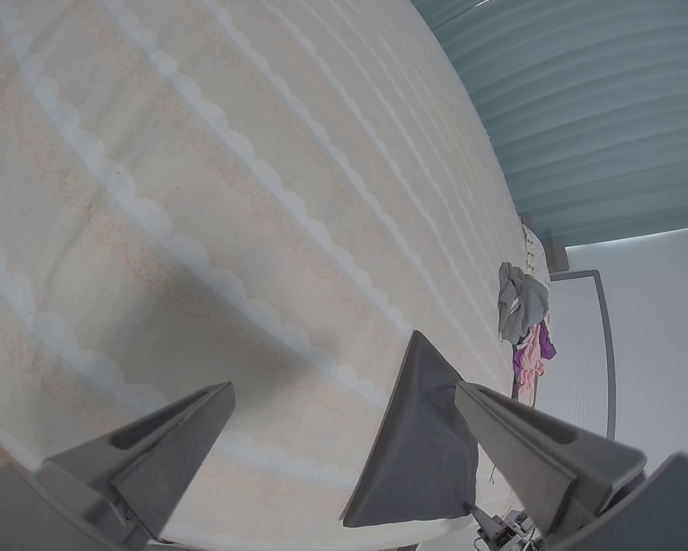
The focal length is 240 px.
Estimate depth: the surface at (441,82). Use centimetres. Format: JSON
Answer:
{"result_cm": 54.2}
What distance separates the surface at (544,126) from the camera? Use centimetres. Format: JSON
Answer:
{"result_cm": 98.5}
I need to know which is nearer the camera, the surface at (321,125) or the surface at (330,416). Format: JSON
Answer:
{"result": "surface at (330,416)"}
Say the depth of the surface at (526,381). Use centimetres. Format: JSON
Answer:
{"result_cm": 67.1}
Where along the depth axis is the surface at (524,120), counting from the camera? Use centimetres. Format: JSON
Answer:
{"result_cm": 102.5}
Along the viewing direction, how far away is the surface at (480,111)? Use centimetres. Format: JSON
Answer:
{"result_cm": 112.1}
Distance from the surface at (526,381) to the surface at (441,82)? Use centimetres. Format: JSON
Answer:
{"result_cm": 98.9}
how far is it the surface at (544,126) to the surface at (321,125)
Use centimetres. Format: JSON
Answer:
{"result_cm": 157.7}
